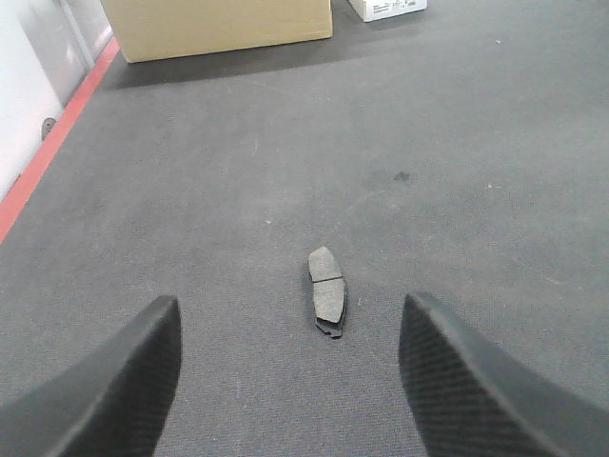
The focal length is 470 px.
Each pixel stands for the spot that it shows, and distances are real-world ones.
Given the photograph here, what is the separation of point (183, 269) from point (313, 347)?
7.43 inches

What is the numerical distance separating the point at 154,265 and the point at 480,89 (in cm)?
56.1

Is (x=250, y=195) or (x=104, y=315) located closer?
(x=104, y=315)

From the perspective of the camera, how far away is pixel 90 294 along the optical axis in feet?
1.773

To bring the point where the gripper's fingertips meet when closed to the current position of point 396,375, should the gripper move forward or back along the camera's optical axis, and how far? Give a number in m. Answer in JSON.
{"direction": "forward", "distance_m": 0.294}

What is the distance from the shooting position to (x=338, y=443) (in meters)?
0.381

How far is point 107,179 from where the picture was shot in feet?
2.343

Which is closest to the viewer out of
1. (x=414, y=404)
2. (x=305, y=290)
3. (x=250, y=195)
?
(x=414, y=404)

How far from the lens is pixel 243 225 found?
0.592m

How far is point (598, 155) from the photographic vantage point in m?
0.591

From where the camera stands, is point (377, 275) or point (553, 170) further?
point (553, 170)

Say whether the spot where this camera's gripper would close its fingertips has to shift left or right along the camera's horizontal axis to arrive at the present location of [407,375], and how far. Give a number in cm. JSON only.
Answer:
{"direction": "right", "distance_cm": 2.8}

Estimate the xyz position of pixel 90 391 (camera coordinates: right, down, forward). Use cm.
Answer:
(-3.2, 2.9, 7.5)

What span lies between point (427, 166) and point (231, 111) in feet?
1.190

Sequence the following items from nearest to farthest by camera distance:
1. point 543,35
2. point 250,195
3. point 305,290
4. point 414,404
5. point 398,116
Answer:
point 414,404, point 305,290, point 250,195, point 398,116, point 543,35

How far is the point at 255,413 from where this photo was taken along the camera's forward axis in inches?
16.06

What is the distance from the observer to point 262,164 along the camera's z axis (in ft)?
2.253

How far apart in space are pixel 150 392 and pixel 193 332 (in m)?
0.400

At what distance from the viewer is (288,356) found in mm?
444

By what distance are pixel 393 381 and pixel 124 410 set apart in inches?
14.50

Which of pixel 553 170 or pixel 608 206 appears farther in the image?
pixel 553 170

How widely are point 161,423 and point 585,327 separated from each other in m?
0.431

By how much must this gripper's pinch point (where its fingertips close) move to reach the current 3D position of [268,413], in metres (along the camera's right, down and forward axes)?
(-0.021, 0.147, 0.286)

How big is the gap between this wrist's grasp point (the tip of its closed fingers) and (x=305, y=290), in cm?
38.2

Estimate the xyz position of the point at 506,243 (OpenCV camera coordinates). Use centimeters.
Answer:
(22.8, 3.9, 50.6)

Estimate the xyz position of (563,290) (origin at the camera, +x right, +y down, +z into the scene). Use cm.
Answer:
(25.7, 8.0, 45.2)

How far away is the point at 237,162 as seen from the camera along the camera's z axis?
2.298 feet
